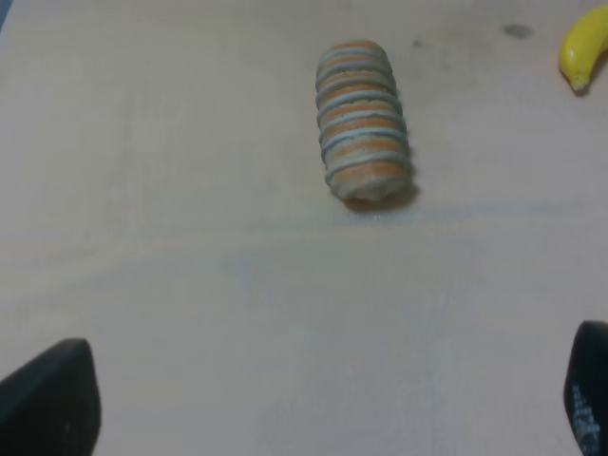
Q1. Tracing a straight line with your finger from the ridged roll toward the yellow banana, do you move left or right?
A1. Right.

Q2. Suppose someone exchanges the positions of the yellow banana and the ridged roll; where would the yellow banana sit relative to the ridged roll in the photo, right or left?
A2. Left.

Q3. In image coordinates where y increases downward, which object has the bigger y value: the yellow banana or the ridged roll?
A3. The ridged roll.

